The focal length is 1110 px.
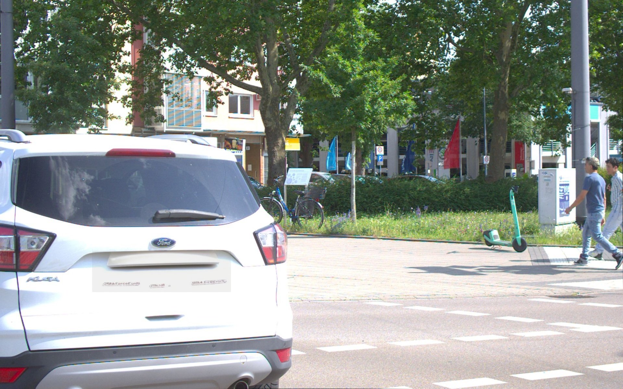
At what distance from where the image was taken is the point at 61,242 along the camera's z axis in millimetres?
4874

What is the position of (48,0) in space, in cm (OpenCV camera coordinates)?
(-797, -580, 3401)

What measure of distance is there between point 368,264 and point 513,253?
9.34 ft

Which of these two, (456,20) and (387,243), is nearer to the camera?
(387,243)

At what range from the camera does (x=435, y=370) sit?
27.6ft

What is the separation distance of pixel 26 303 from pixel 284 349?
1.23 m

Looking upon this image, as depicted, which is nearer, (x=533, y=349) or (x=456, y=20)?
(x=533, y=349)

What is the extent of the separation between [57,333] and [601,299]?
32.6ft

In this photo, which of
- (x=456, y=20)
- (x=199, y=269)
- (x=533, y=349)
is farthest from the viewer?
(x=456, y=20)

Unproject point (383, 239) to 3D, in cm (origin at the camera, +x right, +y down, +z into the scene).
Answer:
(147, 96, 2215)

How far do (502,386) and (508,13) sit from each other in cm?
3366

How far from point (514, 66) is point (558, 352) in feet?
102

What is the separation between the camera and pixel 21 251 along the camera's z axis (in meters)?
4.95

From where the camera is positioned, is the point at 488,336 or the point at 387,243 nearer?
the point at 488,336

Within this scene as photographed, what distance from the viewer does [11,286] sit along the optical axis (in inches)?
193

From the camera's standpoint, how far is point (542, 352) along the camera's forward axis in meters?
9.19

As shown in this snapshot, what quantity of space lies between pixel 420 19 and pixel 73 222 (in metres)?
39.3

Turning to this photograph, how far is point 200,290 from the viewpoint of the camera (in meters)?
5.21

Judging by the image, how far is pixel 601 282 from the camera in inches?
611

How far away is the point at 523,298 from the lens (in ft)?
45.2

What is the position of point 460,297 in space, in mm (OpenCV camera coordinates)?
(1885, 1330, 13886)

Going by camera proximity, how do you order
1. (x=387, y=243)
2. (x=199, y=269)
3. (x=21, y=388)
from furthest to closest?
1. (x=387, y=243)
2. (x=199, y=269)
3. (x=21, y=388)

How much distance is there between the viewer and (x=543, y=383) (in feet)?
25.3
